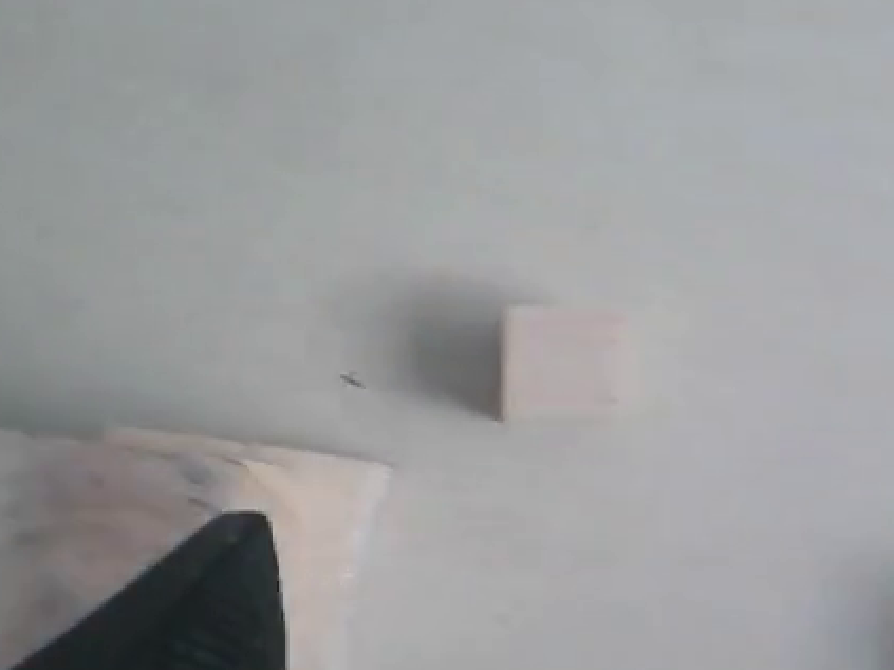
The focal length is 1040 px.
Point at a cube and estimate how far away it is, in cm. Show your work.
Location: (565, 356)
Endpoints: (566, 309), (566, 417)
Apparent size = 417 − 309 = 108 px
Actual size ≈ 3.6 cm
Distance = focal length × actual size ÷ apparent size = 1040 × 3.6 ÷ 108 = 34.7 cm
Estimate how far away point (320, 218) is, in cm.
39.8
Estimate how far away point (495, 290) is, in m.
0.393
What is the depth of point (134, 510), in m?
0.235
